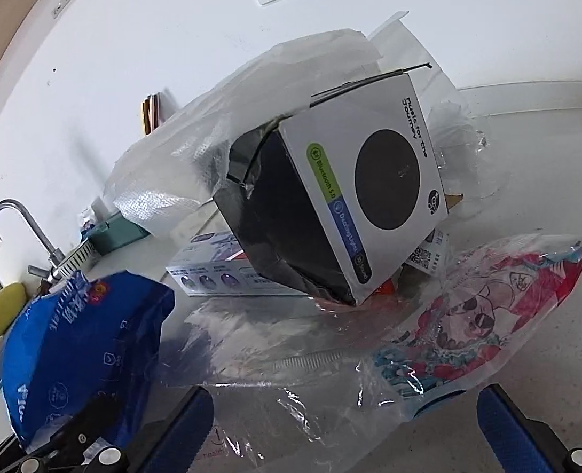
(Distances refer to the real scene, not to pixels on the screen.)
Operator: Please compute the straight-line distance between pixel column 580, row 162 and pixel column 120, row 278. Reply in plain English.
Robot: The straight-line distance between pixel column 580, row 162 and pixel column 120, row 278 is 16.8 in.
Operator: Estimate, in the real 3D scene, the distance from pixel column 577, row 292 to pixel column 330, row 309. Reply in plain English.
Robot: The distance separating pixel column 577, row 292 and pixel column 330, row 309 is roughly 5.9 in.
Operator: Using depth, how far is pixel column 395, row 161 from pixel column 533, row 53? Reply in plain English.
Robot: The distance from pixel column 395, row 161 to pixel column 533, row 53 is 20.2 in.
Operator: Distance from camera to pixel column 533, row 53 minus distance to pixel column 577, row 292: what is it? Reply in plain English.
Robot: The offset in depth of pixel column 533, row 53 relative to pixel column 577, row 292 is 10.0 in.
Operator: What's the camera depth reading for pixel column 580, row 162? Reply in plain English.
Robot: The z-distance from the camera to pixel column 580, row 162 is 9.2 in.
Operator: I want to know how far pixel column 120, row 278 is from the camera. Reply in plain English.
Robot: The distance between the lens and pixel column 120, row 278 is 8.6 in.
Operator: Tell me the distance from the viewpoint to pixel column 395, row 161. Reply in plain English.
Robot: The camera sees pixel column 395, row 161 at a depth of 5.2 in.
